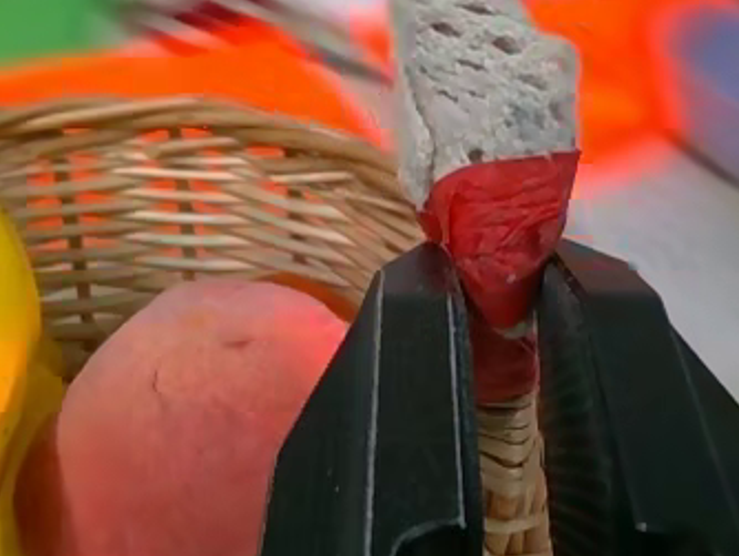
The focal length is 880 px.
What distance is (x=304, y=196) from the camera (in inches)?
9.35

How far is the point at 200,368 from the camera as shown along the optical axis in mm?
154

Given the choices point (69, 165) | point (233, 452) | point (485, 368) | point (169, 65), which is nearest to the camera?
point (485, 368)

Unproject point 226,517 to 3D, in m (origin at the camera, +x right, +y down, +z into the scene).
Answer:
(-0.023, 0.039, 0.147)

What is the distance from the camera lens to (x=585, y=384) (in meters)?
0.071

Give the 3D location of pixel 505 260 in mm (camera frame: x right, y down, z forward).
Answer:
(14, -2, 87)

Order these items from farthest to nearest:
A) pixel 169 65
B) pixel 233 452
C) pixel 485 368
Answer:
1. pixel 169 65
2. pixel 233 452
3. pixel 485 368

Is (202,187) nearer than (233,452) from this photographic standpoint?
No

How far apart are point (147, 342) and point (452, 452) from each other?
0.107 metres

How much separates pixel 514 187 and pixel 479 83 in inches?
0.44

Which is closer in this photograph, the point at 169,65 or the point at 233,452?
the point at 233,452

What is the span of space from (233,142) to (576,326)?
0.582ft

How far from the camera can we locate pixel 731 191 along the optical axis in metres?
0.408

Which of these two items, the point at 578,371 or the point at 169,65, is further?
the point at 169,65

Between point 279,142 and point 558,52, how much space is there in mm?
154

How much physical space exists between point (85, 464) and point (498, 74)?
10.4 cm

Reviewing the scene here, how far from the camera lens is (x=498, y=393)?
9.4 centimetres

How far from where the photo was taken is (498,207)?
8.5 cm

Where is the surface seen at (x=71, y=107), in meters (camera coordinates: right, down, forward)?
(-0.080, -0.046, 0.236)

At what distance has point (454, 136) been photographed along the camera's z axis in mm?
85

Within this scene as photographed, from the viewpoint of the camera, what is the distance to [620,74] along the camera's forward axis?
434 mm

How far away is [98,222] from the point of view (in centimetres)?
24.7

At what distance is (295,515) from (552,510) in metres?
0.026
